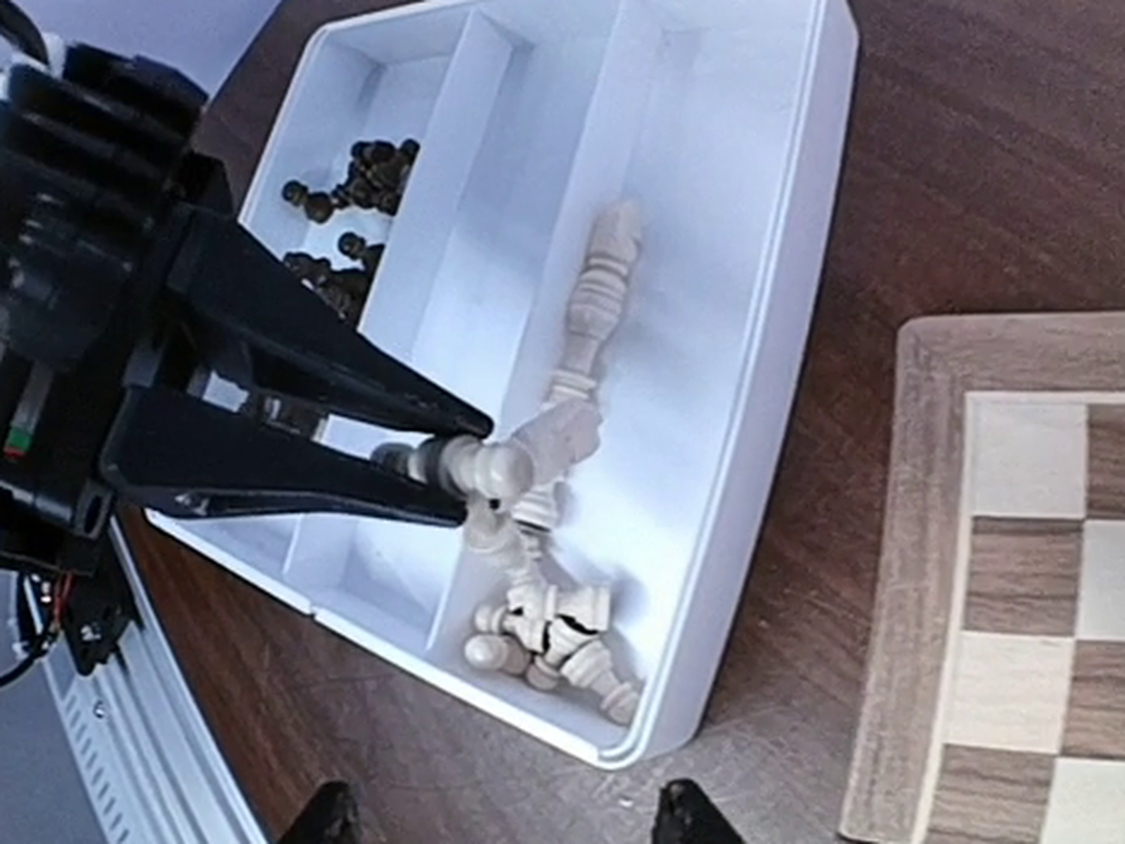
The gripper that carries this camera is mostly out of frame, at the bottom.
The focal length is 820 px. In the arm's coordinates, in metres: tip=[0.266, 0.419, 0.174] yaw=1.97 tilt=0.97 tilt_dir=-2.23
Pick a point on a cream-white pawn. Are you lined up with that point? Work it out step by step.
Cream-white pawn: at (591, 667)
Spot straight below the gripper: (823, 733)
Error right in the picture: about -0.067 m
Error up in the picture: about 0.026 m
Picture right, in the arm's axes = (cos(yaw), sin(yaw)) = (cos(1.97), sin(1.97)) = (-0.389, 0.921)
Picture up, in the arm's axes = (-sin(yaw), cos(yaw)) = (-0.921, -0.389)
Move = error right * picture right + error up * picture up = -0.067 * (-0.389, 0.921) + 0.026 * (-0.921, -0.389) = (0.002, -0.072) m
Goal = tip + move = (0.266, 0.419) + (0.002, -0.072) = (0.268, 0.347) m
Length of the move = sqrt(0.002^2 + (-0.072)^2) = 0.072 m
Lined up (within 0.02 m)? 0.072 >= 0.02, so no
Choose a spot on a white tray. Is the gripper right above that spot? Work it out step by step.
White tray: at (682, 87)
Spot straight below the gripper: (823, 733)
Error right in the picture: about -0.014 m
Error up in the picture: about 0.236 m
Picture right, in the arm's axes = (cos(yaw), sin(yaw)) = (cos(1.97), sin(1.97)) = (-0.389, 0.921)
Picture up, in the arm's axes = (-sin(yaw), cos(yaw)) = (-0.921, -0.389)
Move = error right * picture right + error up * picture up = -0.014 * (-0.389, 0.921) + 0.236 * (-0.921, -0.389) = (-0.212, -0.105) m
Goal = tip + move = (0.266, 0.419) + (-0.212, -0.105) = (0.054, 0.314) m
Length of the move = sqrt((-0.212)^2 + (-0.105)^2) = 0.237 m
Lined up (within 0.02 m)? 0.237 >= 0.02, so no
